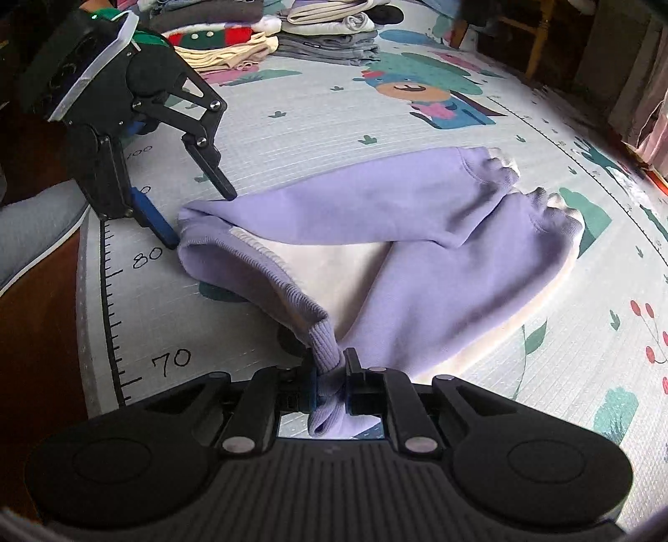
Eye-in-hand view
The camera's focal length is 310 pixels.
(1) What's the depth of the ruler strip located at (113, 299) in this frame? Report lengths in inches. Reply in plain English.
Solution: That's 8.3 inches.
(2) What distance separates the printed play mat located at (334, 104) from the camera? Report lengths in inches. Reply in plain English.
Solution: About 16.9 inches from the camera.
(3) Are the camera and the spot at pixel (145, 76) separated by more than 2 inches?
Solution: yes
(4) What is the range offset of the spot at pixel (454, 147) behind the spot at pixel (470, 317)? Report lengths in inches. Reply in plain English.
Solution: The gap is 4.2 inches.
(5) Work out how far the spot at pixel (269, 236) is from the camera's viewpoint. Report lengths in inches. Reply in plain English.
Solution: I'd estimate 9.7 inches.
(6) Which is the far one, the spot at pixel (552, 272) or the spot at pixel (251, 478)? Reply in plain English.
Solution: I think the spot at pixel (552, 272).
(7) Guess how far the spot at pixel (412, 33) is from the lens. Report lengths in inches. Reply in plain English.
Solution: It's about 35.5 inches away.
